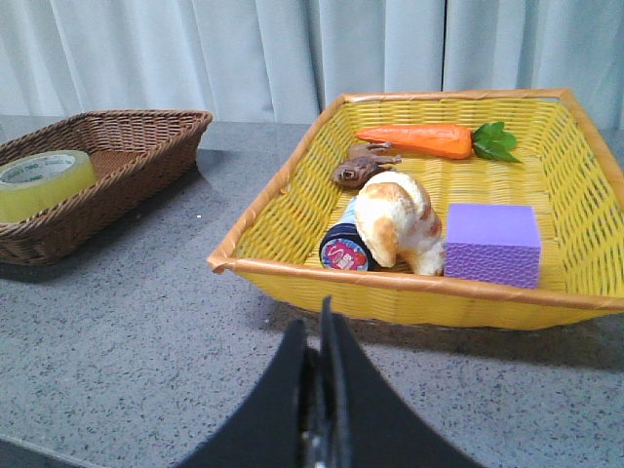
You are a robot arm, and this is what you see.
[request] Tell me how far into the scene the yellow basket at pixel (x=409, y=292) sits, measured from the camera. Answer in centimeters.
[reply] About 30.7 cm
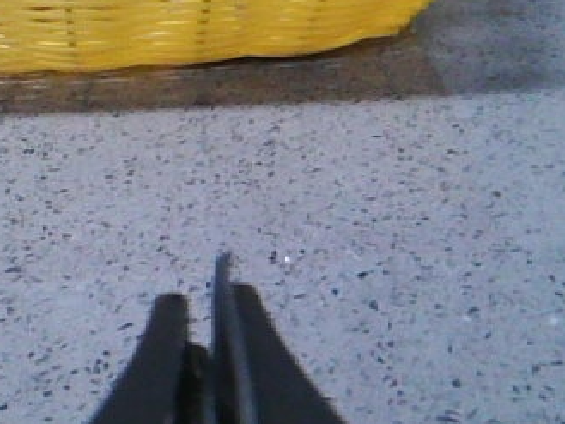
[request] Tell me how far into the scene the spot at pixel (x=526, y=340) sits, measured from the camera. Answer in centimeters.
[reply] About 21.1 cm
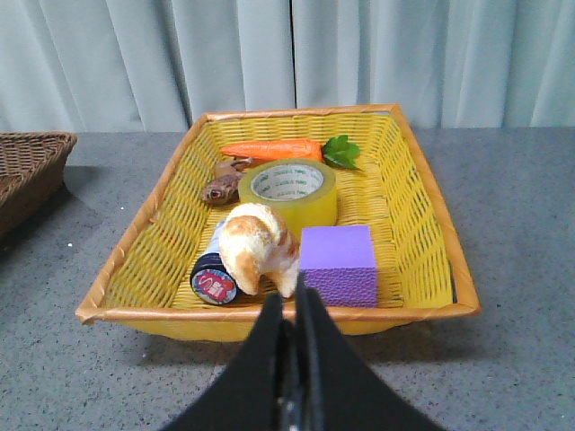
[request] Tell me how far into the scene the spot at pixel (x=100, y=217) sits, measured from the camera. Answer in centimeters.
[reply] About 56.1 cm
